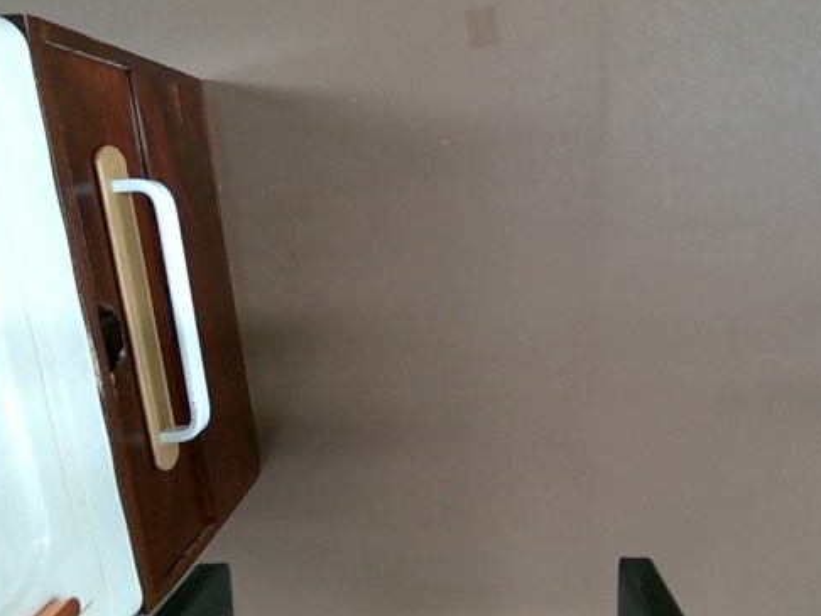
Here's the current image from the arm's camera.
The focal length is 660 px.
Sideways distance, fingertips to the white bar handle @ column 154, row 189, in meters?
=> Should be 0.177 m to the left.
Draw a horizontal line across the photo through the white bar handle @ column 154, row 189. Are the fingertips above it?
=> No.
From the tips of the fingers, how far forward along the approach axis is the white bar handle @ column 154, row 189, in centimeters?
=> 25.2 cm forward.
